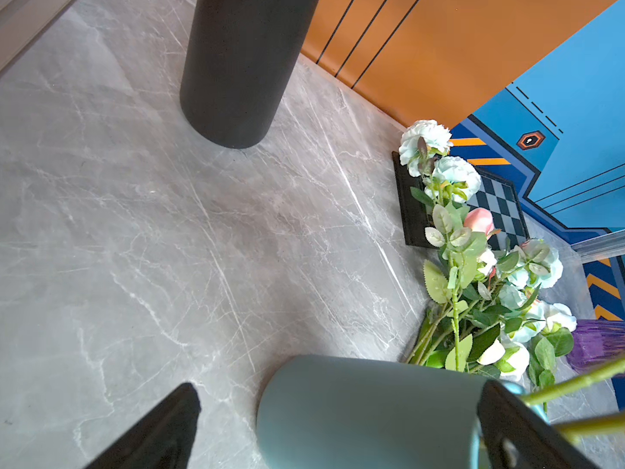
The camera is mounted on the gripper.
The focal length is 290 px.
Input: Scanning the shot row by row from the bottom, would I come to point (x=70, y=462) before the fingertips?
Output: yes
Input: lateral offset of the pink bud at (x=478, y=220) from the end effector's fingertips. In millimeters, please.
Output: right 199 mm
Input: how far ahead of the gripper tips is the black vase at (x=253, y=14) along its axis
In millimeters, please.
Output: approx. 199 mm
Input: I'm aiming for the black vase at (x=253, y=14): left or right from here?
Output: left
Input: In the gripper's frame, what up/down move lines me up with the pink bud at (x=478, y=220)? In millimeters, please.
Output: down 88 mm
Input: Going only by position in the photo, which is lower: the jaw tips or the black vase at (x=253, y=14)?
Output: the jaw tips
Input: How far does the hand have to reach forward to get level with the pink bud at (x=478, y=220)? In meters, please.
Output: approx. 0.323 m
